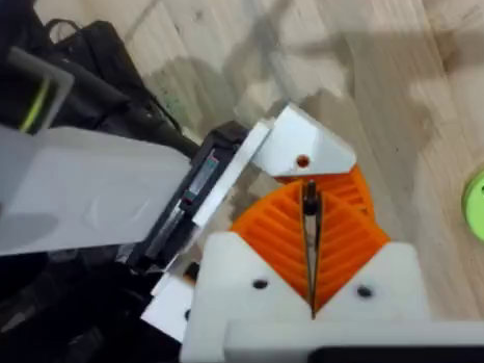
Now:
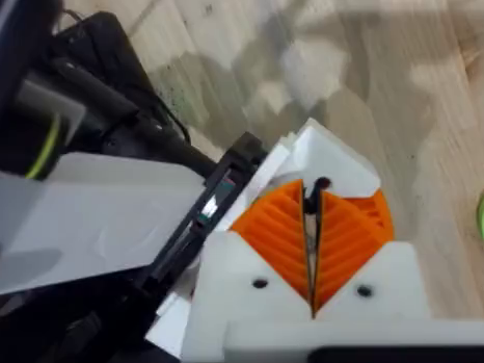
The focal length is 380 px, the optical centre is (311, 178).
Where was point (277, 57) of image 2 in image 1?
[265, 56]
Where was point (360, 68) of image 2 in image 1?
[344, 65]
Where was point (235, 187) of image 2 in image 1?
[219, 164]
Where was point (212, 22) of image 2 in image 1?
[202, 27]
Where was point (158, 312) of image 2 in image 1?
[152, 293]
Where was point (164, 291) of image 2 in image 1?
[157, 272]
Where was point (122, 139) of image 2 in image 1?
[114, 126]
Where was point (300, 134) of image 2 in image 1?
[279, 115]
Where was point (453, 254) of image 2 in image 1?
[441, 244]
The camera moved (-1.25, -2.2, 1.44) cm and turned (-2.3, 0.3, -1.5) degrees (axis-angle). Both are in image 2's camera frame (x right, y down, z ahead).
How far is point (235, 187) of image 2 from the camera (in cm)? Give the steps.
In image 1: (219, 164)
Lens distortion: small
Without the rotation = (219, 164) rotated by (2.3, -0.3, 1.5) degrees = (217, 146)
Disparity in y = 146 - 187 = -41 px
Pixels from centre = 146 - 178 = -32 px
Depth = (focal length · move down - pixels from centre · move ahead) / disparity = (380 · (-2.2) - (-32) · 1.44) / (-41) = (-836 - (-46.08)) / (-41) = -789.92 / (-41) = 19.3 cm
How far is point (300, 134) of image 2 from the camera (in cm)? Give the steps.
In image 1: (279, 115)
Lens distortion: small
Without the rotation = (279, 115) rotated by (2.3, -0.3, 1.5) degrees = (279, 98)
Disparity in y = 98 - 134 = -36 px
Pixels from centre = 98 - 178 = -80 px
Depth = (focal length · move down - pixels from centre · move ahead) / disparity = (380 · (-2.2) - (-80) · 1.44) / (-36) = (-836 - (-115.2)) / (-36) = -720.8 / (-36) = 20.0 cm
